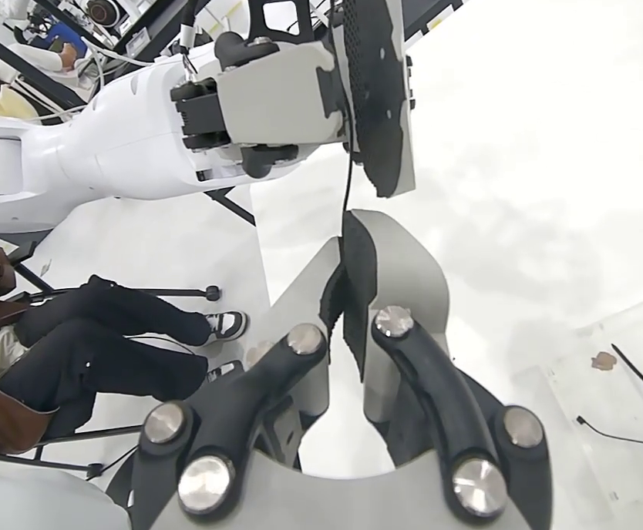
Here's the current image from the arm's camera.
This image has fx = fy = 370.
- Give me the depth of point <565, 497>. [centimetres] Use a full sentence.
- Measured from the camera, point <565, 497> is 21.8 centimetres away.
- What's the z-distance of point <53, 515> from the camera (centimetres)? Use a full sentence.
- Point <53, 515> lies at roughly 39.3 centimetres from the camera.
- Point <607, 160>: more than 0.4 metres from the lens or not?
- no
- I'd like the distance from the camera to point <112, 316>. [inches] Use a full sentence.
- Looking through the camera, point <112, 316> is about 38.0 inches away.
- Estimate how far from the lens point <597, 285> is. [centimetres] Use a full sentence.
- In camera coordinates, point <597, 285> has a depth of 23.8 centimetres.
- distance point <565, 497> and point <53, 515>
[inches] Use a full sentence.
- Taking depth into account, point <565, 497> and point <53, 515> are 17.3 inches apart.
